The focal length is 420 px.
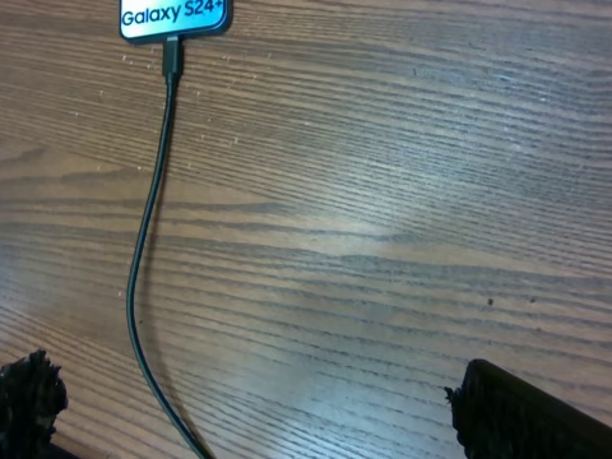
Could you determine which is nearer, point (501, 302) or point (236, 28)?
point (501, 302)

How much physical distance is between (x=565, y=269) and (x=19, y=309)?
0.34 meters

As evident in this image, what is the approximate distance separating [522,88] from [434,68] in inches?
1.63

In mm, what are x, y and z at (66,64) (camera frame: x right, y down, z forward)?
(-165, -114, 267)

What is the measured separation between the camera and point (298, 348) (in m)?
0.23

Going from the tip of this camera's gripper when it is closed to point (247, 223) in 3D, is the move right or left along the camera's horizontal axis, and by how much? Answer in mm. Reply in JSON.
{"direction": "left", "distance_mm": 24}

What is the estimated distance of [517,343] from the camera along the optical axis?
8.25 inches

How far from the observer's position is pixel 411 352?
0.724 ft

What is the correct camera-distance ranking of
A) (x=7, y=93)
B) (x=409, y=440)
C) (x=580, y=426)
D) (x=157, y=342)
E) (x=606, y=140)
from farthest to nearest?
(x=7, y=93) → (x=157, y=342) → (x=409, y=440) → (x=606, y=140) → (x=580, y=426)

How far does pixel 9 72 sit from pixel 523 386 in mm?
356

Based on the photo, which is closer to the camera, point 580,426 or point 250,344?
point 580,426

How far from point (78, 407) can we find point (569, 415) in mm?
300

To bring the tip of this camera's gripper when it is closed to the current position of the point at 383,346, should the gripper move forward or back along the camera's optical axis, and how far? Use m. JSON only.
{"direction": "forward", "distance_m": 0.130}

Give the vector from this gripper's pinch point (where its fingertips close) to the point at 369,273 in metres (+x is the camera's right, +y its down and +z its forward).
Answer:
(0.043, -0.011, 0.130)

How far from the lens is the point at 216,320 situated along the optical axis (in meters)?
0.25

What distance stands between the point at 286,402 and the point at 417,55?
0.658 feet

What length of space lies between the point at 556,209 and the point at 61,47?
0.31 m

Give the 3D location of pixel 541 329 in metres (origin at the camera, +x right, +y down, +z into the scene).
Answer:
(0.110, 0.047, 0.207)

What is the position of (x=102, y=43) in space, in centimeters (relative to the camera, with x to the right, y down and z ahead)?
(-13.5, -12.3, 26.0)

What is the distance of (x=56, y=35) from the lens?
26.9 centimetres

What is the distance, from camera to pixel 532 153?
0.675 ft

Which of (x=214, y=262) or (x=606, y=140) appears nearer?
(x=606, y=140)

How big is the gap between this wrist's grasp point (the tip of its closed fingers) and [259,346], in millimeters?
151

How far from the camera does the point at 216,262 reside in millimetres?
245

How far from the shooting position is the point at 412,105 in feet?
0.71

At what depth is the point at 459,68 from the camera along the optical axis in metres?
0.21

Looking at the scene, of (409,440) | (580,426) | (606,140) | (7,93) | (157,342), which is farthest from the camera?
(7,93)
